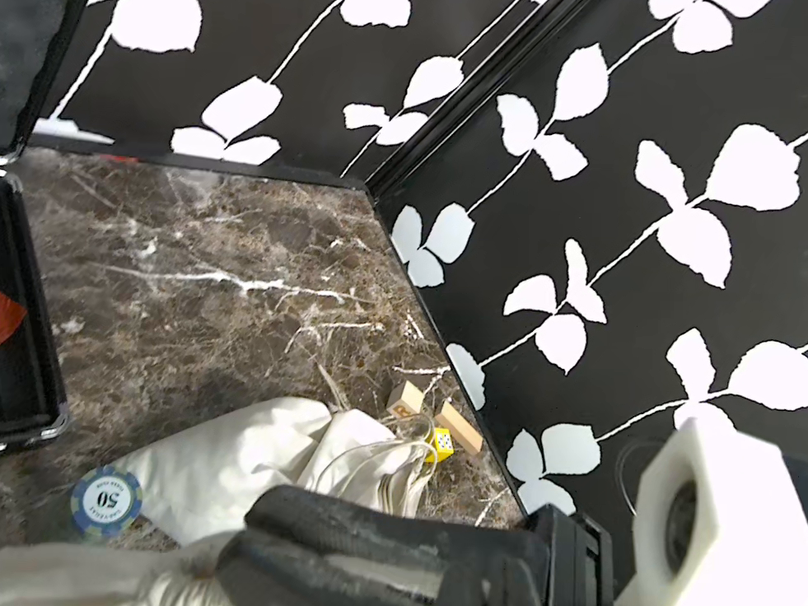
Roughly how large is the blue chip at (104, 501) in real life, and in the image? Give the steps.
Real size ≈ 3.9 cm
Edges: (81, 478), (128, 525)
Size in pixels = √((128 - 81)² + (525 - 478)²) = 66 px
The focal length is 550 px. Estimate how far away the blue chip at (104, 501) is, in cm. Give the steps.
Distance from the camera = focal length · real size / size in pixels = 550 · 3.9 / 66 = 32.5 cm
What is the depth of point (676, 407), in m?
0.735
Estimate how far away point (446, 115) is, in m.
0.872
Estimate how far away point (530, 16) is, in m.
0.787
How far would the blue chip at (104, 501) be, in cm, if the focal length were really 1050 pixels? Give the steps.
Distance from the camera = focal length · real size / size in pixels = 1050 · 3.9 / 66 = 62.0 cm
